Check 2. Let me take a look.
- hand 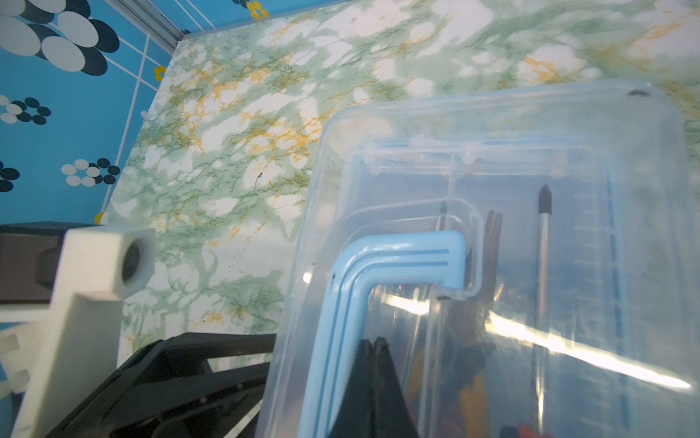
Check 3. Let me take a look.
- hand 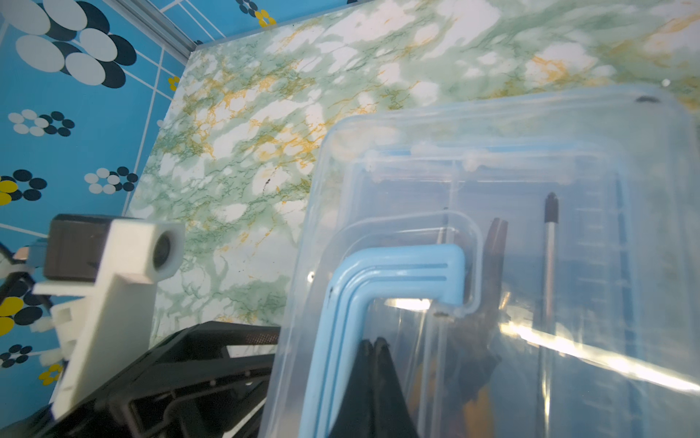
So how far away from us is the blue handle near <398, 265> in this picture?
Maybe 3.9 inches.
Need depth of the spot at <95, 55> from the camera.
That's 17.2 inches.
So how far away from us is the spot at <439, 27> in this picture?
Looks like 10.9 inches.
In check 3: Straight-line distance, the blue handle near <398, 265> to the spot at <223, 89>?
18.3 inches or so.
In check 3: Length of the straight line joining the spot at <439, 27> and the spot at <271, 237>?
Somewhere around 11.7 inches.
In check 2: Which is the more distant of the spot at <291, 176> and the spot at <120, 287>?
The spot at <291, 176> is farther.
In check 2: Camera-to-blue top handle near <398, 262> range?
Somewhere near 3.9 inches.
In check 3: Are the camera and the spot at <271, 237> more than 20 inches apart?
nope
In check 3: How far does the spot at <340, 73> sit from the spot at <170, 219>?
About 13.0 inches.
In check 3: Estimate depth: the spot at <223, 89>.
Its depth is about 16.4 inches.
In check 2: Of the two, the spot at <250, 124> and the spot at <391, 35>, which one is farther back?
That would be the spot at <250, 124>.
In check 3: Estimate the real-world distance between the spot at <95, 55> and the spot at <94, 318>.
About 22.6 inches apart.
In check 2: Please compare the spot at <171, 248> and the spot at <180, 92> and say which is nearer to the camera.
Should be the spot at <171, 248>.
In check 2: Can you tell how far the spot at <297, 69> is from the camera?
13.5 inches or so.
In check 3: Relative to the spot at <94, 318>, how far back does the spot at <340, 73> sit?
Around 8.0 inches deeper.
